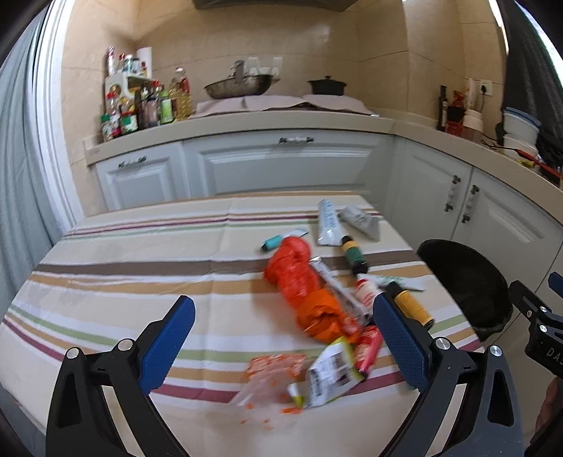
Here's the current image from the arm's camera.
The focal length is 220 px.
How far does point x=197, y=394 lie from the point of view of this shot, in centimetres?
roughly 13.8 cm
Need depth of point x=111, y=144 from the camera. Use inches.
roughly 22.8 in
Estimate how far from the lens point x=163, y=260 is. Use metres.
roughly 0.298 m
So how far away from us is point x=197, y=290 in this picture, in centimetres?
roughly 24.9 cm
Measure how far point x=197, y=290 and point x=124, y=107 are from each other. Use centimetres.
roughly 91.4 cm
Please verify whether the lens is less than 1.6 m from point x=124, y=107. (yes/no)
yes
